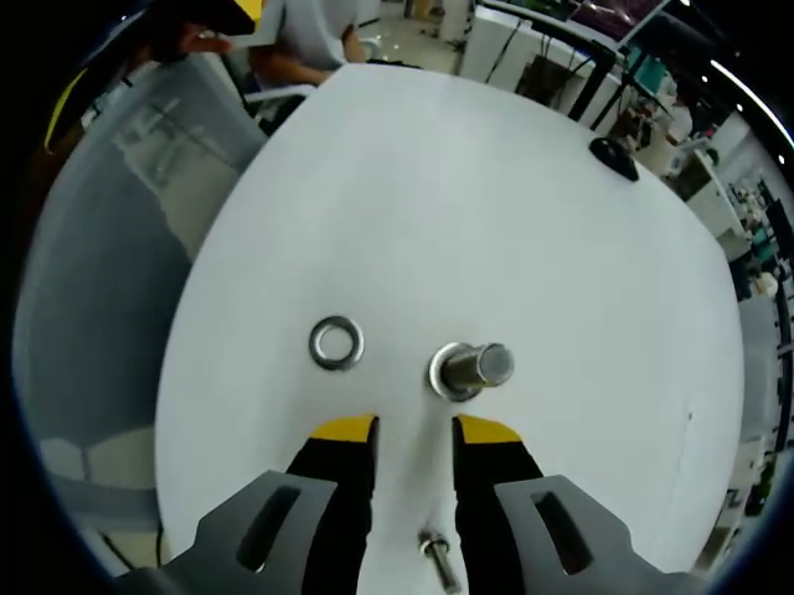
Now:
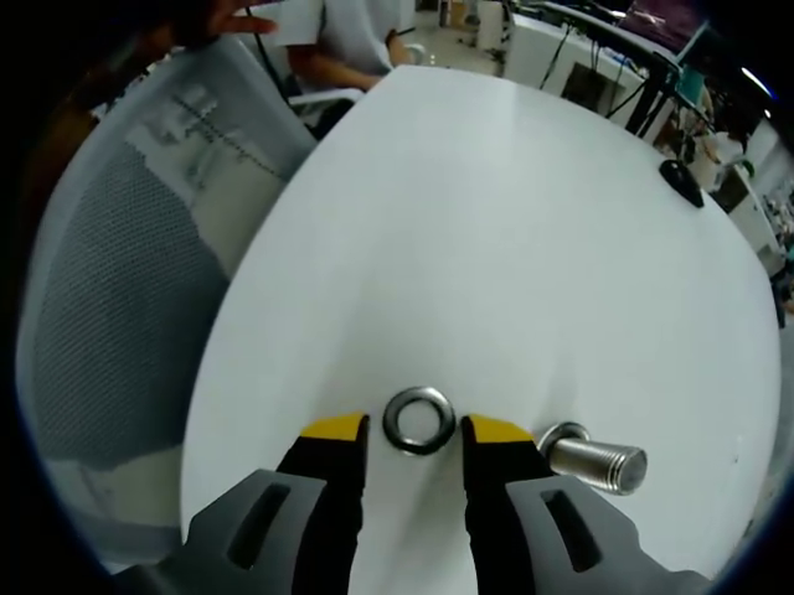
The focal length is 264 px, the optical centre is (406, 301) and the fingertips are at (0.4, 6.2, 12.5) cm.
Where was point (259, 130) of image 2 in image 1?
[218, 128]
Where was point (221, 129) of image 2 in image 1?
[186, 125]
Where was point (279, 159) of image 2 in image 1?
[235, 152]
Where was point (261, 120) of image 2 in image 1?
[222, 122]
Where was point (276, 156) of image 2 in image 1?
[232, 150]
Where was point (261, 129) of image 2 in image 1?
[219, 127]
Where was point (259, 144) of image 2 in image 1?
[218, 139]
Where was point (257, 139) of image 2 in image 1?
[216, 135]
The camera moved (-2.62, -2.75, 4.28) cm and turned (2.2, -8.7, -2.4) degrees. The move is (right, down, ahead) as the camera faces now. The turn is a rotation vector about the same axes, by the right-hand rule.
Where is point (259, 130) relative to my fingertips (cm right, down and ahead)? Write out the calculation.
In image 1: (218, 128)
Lens distortion: too large to triangulate
Depth: about 15.9 cm
Right of the camera: about -12.2 cm
Down from the camera: about -14.2 cm
From the fingertips = (right, down, depth) - fingertips = (-12.2, -14.2, 15.9) - (0.4, 6.2, 12.5) = (-12.6, -20.4, 3.4) cm
Would the fingertips close on that exact spot? no
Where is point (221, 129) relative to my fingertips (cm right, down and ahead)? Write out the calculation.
In image 1: (186, 125)
Lens distortion: too large to triangulate
Depth: about 13.7 cm
Right of the camera: about -14.8 cm
Down from the camera: about -13.8 cm
From the fingertips = (right, down, depth) - fingertips = (-14.8, -13.8, 13.7) - (0.4, 6.2, 12.5) = (-15.2, -20.0, 1.2) cm
Would the fingertips close on that exact spot? no
